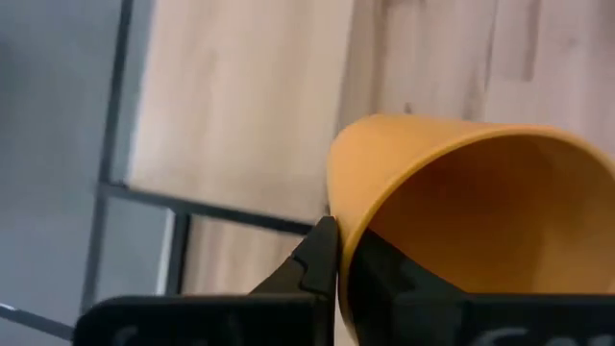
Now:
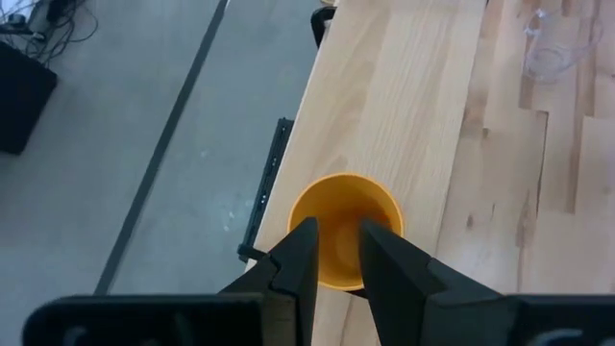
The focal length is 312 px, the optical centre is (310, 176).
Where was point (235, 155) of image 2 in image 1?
hidden
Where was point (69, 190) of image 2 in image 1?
[34, 159]
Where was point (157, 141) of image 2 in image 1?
[107, 90]
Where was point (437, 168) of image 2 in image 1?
[329, 41]
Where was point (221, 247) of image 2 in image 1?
hidden
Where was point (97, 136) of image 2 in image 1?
[43, 96]
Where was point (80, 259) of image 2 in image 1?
[66, 224]
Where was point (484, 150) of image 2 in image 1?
[421, 17]
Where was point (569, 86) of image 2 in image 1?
out of view
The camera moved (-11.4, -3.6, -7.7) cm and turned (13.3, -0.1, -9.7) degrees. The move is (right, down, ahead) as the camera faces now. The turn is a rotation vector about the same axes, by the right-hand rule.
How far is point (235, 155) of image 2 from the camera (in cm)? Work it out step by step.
Same point in image 1: hidden, so can't triangulate
Depth by eye ~ 151.0 cm
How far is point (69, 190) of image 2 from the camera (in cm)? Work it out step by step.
Same point in image 1: (34, 159)
Lens distortion: small
Without the rotation = (34, 159) rotated by (-13.3, 0.1, 9.7) degrees = (36, 185)
Disparity in x = 36 - 69 = -33 px
Pixels from centre = 36 - 310 = -274 px
Depth = (focal length * move right - pixels from centre * move ahead) / disparity = (312 * (-11.4) - (-274) * (-7.7)) / (-33) = (-3556.8 - 2109.8) / (-33) = -5666.6 / (-33) = 171.7 cm
